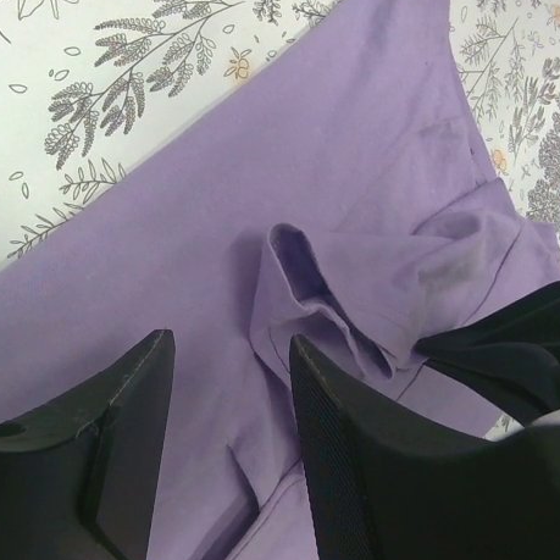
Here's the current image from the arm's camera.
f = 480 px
| measured fingertip distance to the lavender shirt near column 332, row 208 | 11.1 cm |
